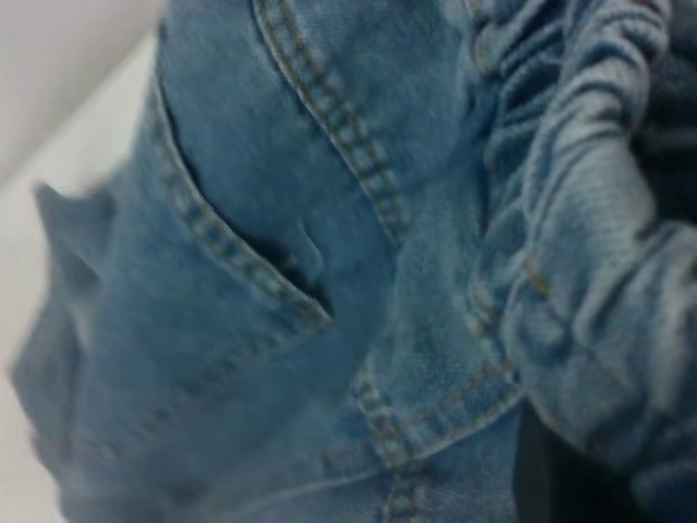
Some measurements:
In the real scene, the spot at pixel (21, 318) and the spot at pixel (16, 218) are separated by 10 centimeters, point to point.
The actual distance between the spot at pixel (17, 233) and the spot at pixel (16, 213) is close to 2 centimeters.
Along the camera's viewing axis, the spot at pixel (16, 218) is 65 centimeters out.
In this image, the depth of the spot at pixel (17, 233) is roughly 65 centimeters.
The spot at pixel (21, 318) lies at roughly 61 centimeters from the camera.
